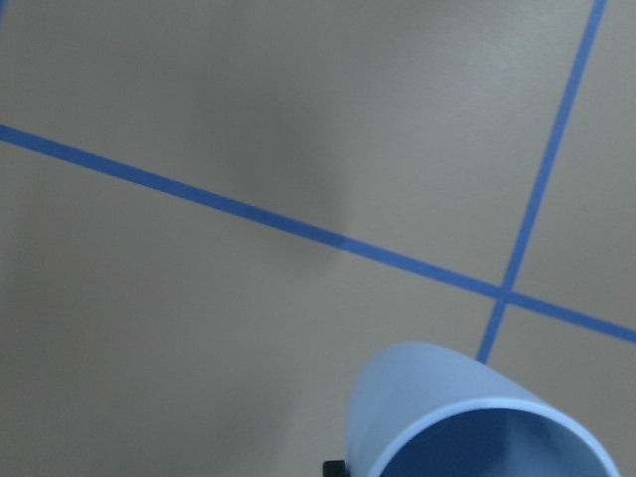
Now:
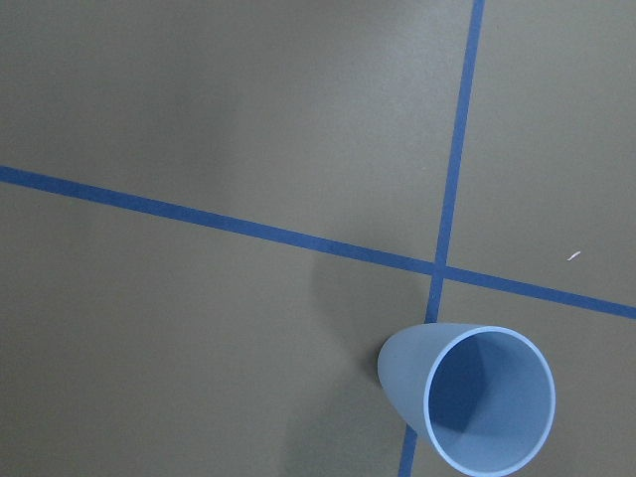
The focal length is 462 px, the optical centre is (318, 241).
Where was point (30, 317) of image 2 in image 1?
[117, 302]
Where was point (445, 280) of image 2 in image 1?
[509, 305]
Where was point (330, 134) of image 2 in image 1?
[414, 148]
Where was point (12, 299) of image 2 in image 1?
[102, 284]
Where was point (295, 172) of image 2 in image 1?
[374, 184]
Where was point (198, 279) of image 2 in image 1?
[270, 282]
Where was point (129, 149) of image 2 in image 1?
[216, 150]
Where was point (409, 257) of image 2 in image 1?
[477, 279]
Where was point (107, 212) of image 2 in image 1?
[192, 210]
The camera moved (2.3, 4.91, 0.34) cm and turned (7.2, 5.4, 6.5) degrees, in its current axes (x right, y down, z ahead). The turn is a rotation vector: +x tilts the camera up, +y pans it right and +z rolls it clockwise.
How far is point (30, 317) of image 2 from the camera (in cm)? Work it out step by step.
Same point in image 1: (117, 302)
Lens distortion: small
With the camera's turn undone = (117, 302) rotated by (-7.2, -5.4, -6.5) degrees = (68, 394)
Disparity in y = 394 - 317 = 77 px
Pixels from centre = 394 - 241 = 153 px
Depth = (focal length × move down - pixels from centre × move ahead) / disparity = (462 × 4.91 - 153 × 0.34) / 77 = (2268.42 - 52.02) / 77 = 2216.4 / 77 = 28.8 cm
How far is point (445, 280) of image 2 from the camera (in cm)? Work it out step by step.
Same point in image 1: (509, 305)
Lens distortion: small
With the camera's turn undone = (509, 305) rotated by (-7.2, -5.4, -6.5) degrees = (473, 343)
Disparity in y = 343 - 280 = 63 px
Pixels from centre = 343 - 241 = 102 px
Depth = (focal length × move down - pixels from centre × move ahead) / disparity = (462 × 4.91 - 102 × 0.34) / 63 = (2268.42 - 34.68) / 63 = 2233.74 / 63 = 35.5 cm
